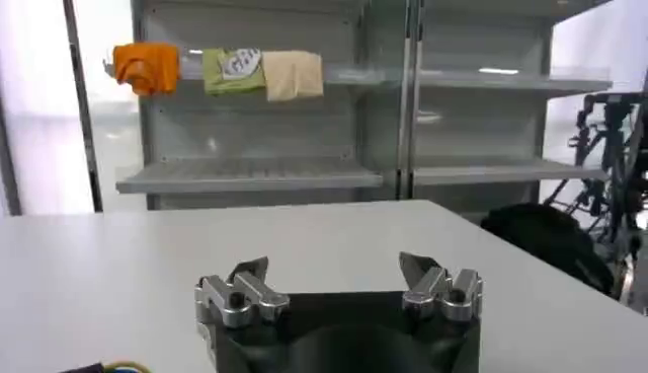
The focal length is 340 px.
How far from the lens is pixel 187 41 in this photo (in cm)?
139.4

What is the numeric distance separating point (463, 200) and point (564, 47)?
40.03 inches

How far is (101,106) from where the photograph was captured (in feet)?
4.528

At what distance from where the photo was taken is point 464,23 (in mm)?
1534

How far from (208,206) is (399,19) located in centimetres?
107.4

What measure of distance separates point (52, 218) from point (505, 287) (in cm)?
68.2

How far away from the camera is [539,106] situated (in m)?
1.720

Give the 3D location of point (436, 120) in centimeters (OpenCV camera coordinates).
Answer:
(53.1, -35.4, 163.2)

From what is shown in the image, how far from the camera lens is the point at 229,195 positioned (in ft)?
4.930

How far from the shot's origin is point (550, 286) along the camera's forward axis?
1.179 feet

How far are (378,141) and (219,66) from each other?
0.649 metres

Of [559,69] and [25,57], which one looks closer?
[25,57]

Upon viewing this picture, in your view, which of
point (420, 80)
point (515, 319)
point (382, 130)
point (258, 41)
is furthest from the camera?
point (258, 41)

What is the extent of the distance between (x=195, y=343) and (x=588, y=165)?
208.4 cm

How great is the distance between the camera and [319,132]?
1.549m

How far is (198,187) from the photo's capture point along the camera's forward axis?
112.8cm

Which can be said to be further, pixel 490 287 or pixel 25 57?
pixel 25 57

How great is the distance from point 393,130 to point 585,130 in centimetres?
126.3

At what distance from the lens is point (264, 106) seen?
1.482 m

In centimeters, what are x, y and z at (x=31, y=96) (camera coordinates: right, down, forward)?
(-136.1, -44.1, 152.6)

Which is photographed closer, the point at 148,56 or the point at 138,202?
the point at 148,56

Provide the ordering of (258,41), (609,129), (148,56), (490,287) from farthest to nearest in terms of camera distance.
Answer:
1. (609,129)
2. (258,41)
3. (148,56)
4. (490,287)

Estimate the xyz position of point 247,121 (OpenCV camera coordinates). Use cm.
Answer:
(-35.5, -31.7, 148.3)
